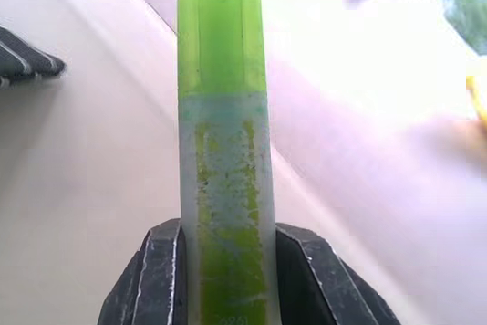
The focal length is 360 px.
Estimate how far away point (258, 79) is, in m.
0.092
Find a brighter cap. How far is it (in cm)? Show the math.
Position in the image: (220, 36)
Endpoints: (178, 42), (261, 37)
Apparent size = √((261 − 178)² + (42 − 37)²) = 83 px
Physical size ≈ 2.2 cm
Distance from the camera = focal length × physical size / apparent size = 360 × 2.2 / 83 = 9.5 cm
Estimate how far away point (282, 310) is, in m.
0.083
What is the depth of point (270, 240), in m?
0.087
